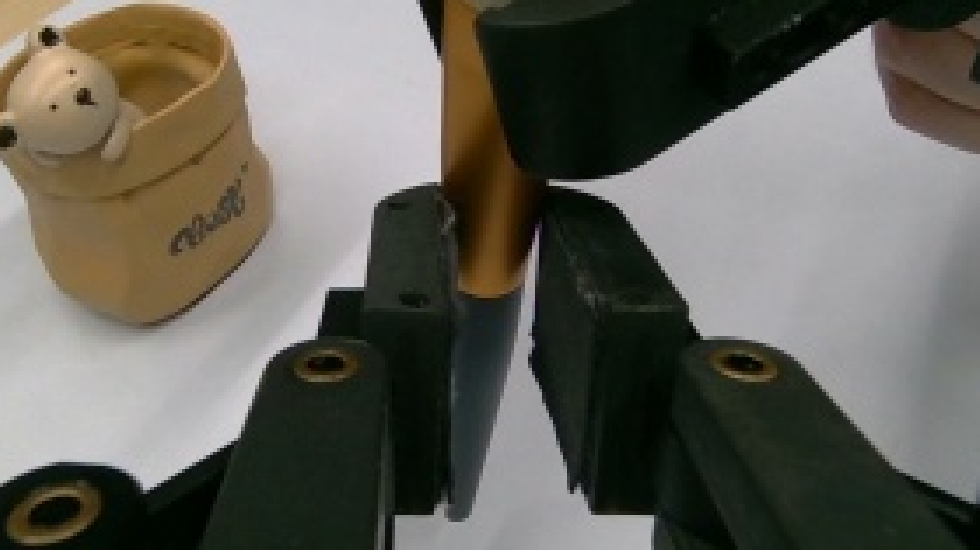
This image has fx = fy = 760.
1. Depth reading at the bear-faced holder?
Roughly 217 mm
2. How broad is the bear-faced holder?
Roughly 72 mm
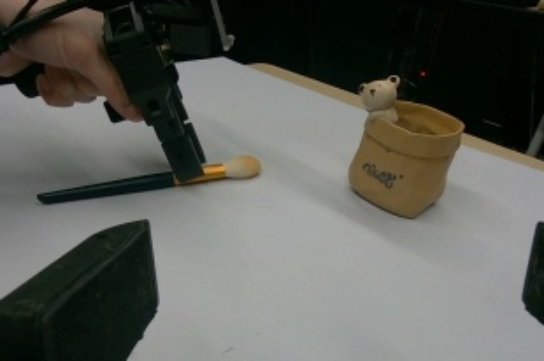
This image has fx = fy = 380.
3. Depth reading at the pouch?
Roughly 297 mm
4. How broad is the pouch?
Roughly 73 mm
